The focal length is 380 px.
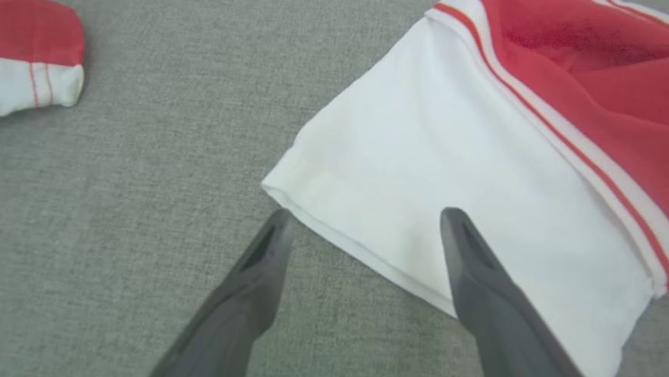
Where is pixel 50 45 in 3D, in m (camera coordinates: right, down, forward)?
(-0.117, -0.059, 0.160)

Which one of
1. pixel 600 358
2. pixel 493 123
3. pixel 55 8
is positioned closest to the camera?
pixel 600 358

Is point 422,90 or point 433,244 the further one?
point 422,90

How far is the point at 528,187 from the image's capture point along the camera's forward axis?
0.443 feet

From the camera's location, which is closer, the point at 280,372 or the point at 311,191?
the point at 280,372

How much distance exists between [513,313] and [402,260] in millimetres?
58

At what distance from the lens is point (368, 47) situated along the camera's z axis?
0.575ft

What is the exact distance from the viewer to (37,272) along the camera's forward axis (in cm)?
13.1

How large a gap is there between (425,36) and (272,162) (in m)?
0.089

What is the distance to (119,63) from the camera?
0.567ft

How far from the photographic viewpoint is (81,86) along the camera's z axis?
162 mm

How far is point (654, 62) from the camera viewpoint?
13.8 cm

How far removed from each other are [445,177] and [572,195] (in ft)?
0.155

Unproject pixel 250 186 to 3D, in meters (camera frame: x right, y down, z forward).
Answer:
(-0.031, -0.001, 0.142)

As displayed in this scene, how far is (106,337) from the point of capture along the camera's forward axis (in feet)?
0.399

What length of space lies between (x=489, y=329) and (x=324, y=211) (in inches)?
2.89

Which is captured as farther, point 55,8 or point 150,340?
point 55,8

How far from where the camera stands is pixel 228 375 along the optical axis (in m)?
0.069

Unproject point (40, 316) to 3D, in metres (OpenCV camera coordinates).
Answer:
(-0.097, 0.043, 0.125)

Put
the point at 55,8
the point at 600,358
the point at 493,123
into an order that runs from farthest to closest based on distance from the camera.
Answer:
1. the point at 55,8
2. the point at 493,123
3. the point at 600,358

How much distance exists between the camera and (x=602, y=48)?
0.149 metres

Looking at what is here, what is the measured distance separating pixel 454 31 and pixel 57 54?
16.5cm

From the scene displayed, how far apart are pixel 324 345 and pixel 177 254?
0.060m
